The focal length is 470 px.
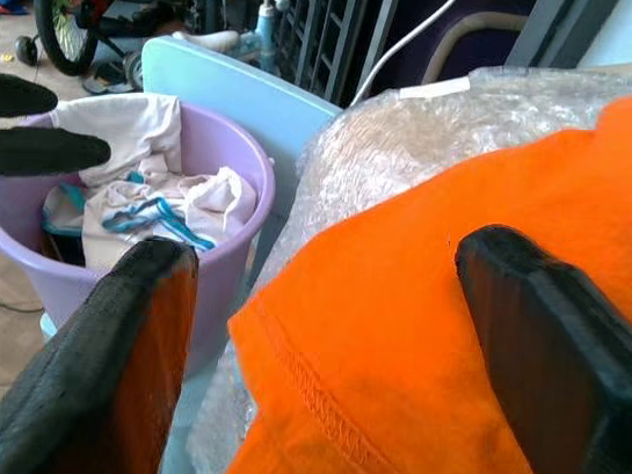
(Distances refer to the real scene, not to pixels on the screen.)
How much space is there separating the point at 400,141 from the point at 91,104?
0.509 m

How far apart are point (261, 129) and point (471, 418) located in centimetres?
57.6

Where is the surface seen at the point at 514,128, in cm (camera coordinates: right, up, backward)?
(7.7, 4.3, -18.4)

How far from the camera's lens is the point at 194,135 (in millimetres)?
636

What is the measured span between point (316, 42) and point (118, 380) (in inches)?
59.90

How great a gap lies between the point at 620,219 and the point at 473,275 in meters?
0.034

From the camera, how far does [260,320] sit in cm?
12.5

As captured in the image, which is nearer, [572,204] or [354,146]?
[572,204]

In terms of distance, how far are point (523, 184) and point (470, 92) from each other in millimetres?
112

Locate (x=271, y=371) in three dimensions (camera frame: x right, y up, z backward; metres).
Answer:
(-0.011, -0.032, -0.113)

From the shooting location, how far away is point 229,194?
56.9 cm

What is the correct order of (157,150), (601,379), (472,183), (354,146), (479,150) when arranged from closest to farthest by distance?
(601,379), (472,183), (479,150), (354,146), (157,150)

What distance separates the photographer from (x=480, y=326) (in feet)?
0.317

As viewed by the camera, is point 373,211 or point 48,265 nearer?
point 373,211

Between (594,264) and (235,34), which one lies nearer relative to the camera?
(594,264)

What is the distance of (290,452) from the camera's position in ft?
0.324

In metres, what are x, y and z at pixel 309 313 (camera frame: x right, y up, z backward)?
(-0.002, -0.019, -0.117)

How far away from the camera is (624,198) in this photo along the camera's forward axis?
4.04 inches

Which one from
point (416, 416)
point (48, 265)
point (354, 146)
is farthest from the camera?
point (48, 265)

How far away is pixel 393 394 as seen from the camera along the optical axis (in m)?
0.098

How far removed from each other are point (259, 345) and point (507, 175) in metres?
0.079

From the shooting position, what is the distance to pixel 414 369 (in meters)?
0.101

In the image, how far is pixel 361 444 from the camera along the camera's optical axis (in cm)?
9.5
